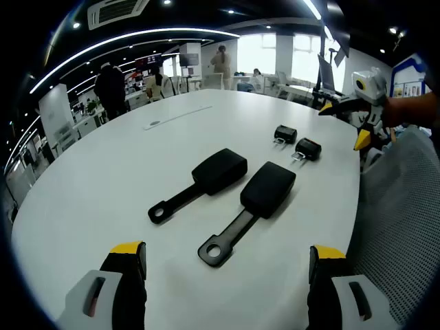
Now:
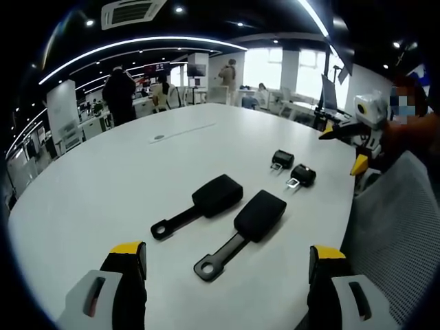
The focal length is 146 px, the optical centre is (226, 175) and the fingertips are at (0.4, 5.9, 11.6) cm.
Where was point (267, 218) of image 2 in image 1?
[277, 191]
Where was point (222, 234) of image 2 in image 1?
[228, 211]
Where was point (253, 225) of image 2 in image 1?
[261, 199]
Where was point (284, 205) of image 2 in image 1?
[293, 176]
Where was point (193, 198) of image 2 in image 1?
[193, 175]
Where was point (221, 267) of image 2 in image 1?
[229, 248]
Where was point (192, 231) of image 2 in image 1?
[194, 210]
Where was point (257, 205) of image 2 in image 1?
[264, 177]
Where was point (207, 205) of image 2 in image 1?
[209, 182]
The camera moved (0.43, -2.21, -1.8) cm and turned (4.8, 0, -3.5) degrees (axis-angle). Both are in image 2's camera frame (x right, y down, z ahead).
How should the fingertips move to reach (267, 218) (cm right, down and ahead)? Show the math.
Same point in image 1: (277, 191)
Lens distortion: too large to triangulate
Depth ≈ 18.7 cm
Right of the camera ≈ 5.6 cm
Down from the camera ≈ 5.8 cm
Offset = (right, down, depth) - fingertips = (5.6, 5.8, 18.7) - (0.4, 5.9, 11.6) = (5.2, -0.1, 7.1) cm
Would closing now pinch that exact spot? no
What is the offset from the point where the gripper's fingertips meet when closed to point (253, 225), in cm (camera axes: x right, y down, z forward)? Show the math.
Same point in image 1: (261, 199)
Lens distortion: too large to triangulate
Depth ≈ 18.3 cm
Right of the camera ≈ 3.5 cm
Down from the camera ≈ 6.5 cm
Offset = (right, down, depth) - fingertips = (3.5, 6.5, 18.3) - (0.4, 5.9, 11.6) = (3.1, 0.6, 6.7) cm
Would closing now pinch that exact spot? no
